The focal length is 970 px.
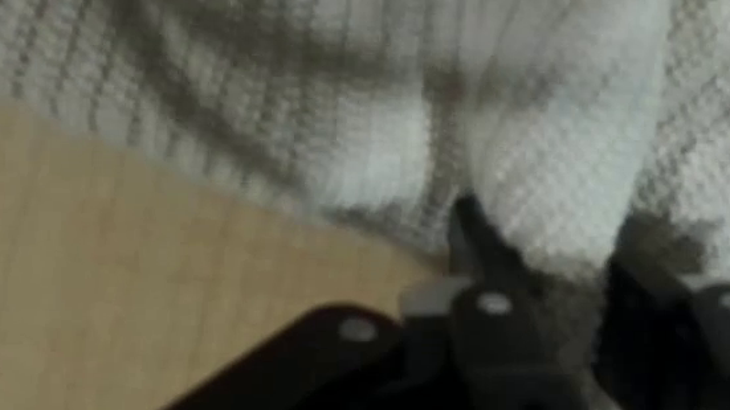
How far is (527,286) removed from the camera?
138 millimetres

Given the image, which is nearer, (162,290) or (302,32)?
(302,32)

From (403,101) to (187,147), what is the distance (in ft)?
0.124

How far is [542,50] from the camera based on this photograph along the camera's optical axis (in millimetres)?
149

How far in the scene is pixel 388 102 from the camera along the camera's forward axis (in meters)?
0.159

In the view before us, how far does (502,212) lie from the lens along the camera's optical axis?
0.153 metres

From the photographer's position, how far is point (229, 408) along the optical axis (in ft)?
0.349

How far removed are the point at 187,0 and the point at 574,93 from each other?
0.064 metres

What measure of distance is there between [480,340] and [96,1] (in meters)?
0.084

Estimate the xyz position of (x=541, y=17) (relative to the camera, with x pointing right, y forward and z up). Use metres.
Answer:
(0.027, 0.148, 0.029)

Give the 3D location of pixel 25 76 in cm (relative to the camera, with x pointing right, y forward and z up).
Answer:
(-5.6, 16.1, 2.2)

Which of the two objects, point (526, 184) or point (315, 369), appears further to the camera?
point (526, 184)

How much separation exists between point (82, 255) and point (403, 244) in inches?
2.32

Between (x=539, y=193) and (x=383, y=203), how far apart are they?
29 mm

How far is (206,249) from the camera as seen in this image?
0.583 ft

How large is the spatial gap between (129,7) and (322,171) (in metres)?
0.041

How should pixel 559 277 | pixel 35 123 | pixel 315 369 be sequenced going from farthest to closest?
pixel 35 123
pixel 559 277
pixel 315 369

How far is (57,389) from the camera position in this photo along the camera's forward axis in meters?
0.186

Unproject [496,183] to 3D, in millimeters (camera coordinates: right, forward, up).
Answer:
(21, 153, 4)

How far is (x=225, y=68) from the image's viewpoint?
0.160 metres

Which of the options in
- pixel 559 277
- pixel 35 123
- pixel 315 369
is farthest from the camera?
pixel 35 123

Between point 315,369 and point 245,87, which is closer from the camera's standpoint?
point 315,369

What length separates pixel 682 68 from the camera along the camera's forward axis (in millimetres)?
154
